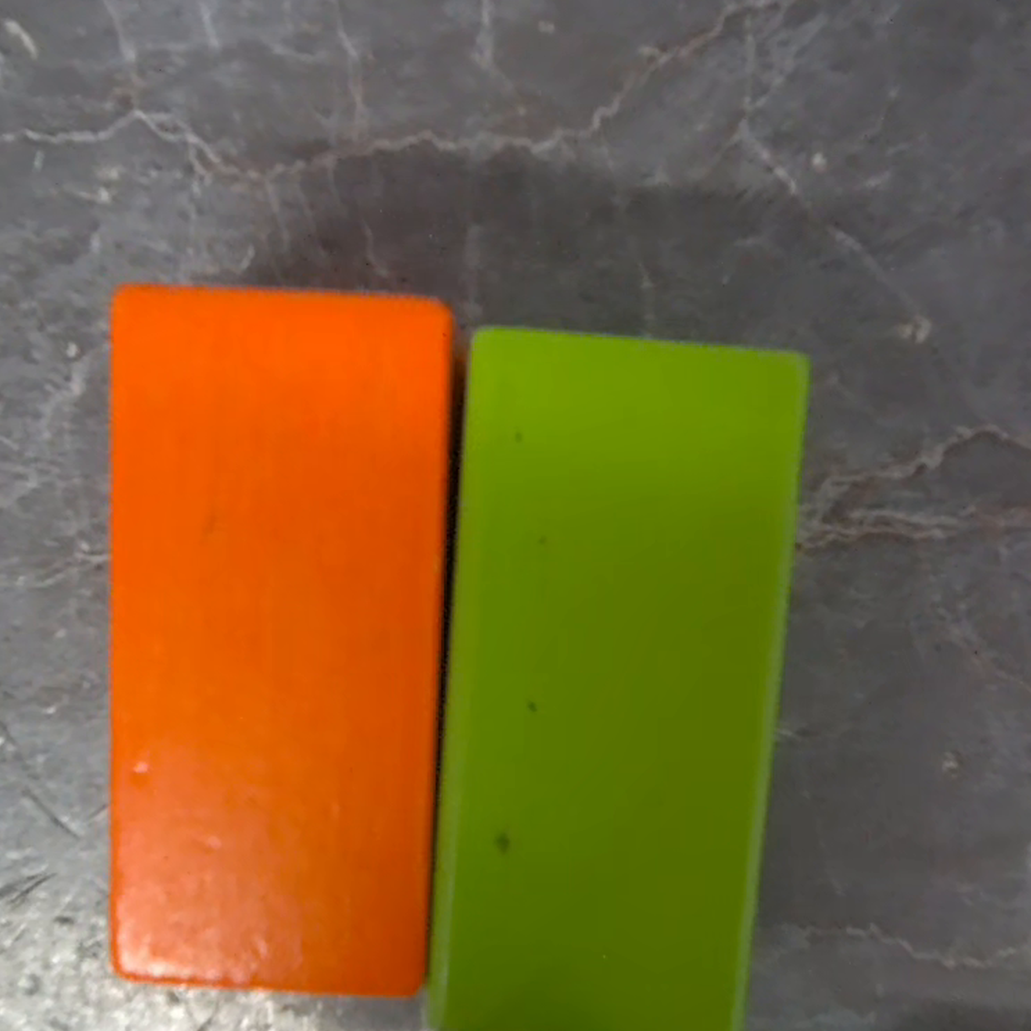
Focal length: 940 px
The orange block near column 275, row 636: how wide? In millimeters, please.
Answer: Approx. 30 millimeters
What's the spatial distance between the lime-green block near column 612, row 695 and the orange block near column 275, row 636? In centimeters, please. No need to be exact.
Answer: Approx. 3 centimeters
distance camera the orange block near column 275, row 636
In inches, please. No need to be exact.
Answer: Approx. 3 inches
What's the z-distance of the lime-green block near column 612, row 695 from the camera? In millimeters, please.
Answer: Approx. 84 millimeters
